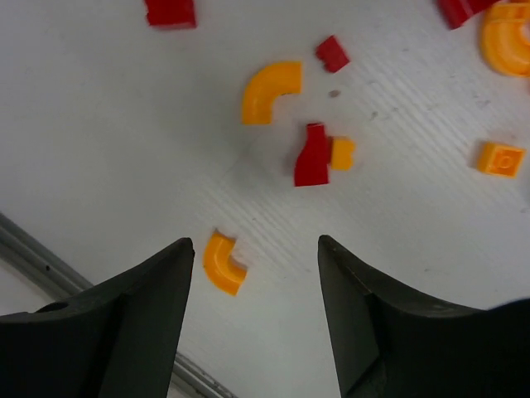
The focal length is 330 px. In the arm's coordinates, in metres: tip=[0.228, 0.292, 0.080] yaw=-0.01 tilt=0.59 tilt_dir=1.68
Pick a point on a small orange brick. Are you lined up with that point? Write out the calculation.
Small orange brick: at (499, 159)
Going straight down, the gripper lands at: (265, 207)
Gap right in the picture ≈ 0.126 m
Gap up in the picture ≈ 0.031 m
Picture right, in the arm's axes = (cos(yaw), sin(yaw)) = (cos(-0.01), sin(-0.01)) = (1.000, -0.010)
Picture up, in the arm's axes = (-sin(yaw), cos(yaw)) = (0.010, 1.000)
Move = gap right · picture right + gap up · picture up = 0.126 · (1.000, -0.010) + 0.031 · (0.010, 1.000) = (0.126, 0.030) m
Goal = tip + move = (0.228, 0.292) + (0.126, 0.030) = (0.354, 0.322) m
Distance to move = √(0.126² + 0.030²) = 0.130 m
Lined up (within 0.02 m)? 0.130 ≥ 0.02, so no
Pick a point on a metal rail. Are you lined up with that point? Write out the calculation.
Metal rail: at (21, 250)
Going straight down, the gripper lands at: (265, 207)
Gap right in the picture ≈ -0.175 m
Gap up in the picture ≈ -0.036 m
Picture right, in the arm's axes = (cos(yaw), sin(yaw)) = (cos(-0.01), sin(-0.01)) = (1.000, -0.010)
Picture up, in the arm's axes = (-sin(yaw), cos(yaw)) = (0.010, 1.000)
Move = gap right · picture right + gap up · picture up = -0.175 · (1.000, -0.010) + (-0.036) · (0.010, 1.000) = (-0.175, -0.034) m
Goal = tip + move = (0.228, 0.292) + (-0.175, -0.034) = (0.053, 0.258) m
Distance to move = √((-0.175)² + (-0.034)²) = 0.178 m
Lined up (within 0.02 m)? 0.178 ≥ 0.02, so no
